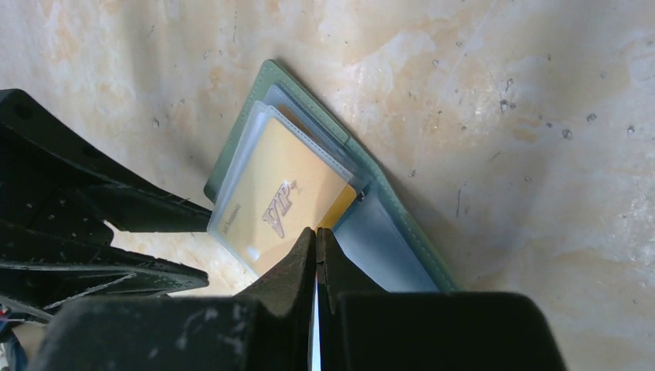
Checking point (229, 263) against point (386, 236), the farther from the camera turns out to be point (229, 263).
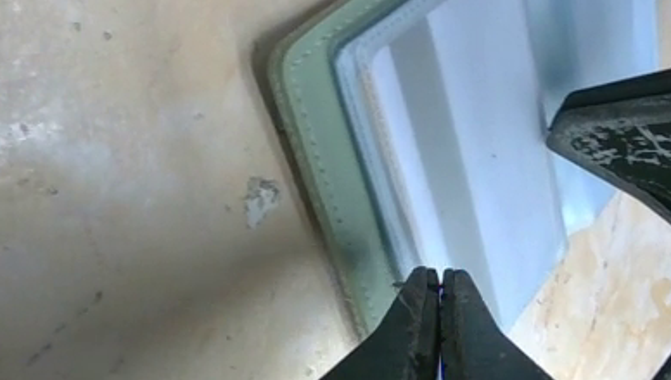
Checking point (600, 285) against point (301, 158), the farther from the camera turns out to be point (600, 285).
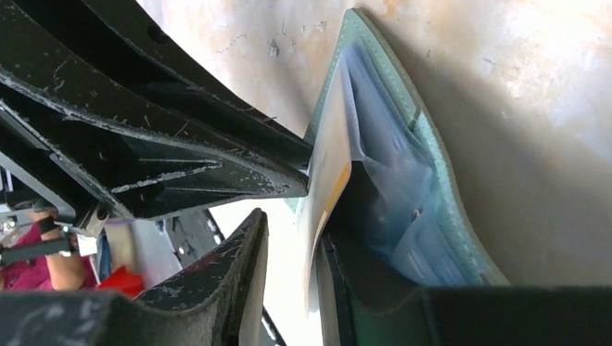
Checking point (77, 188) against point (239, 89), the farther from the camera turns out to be point (239, 89).
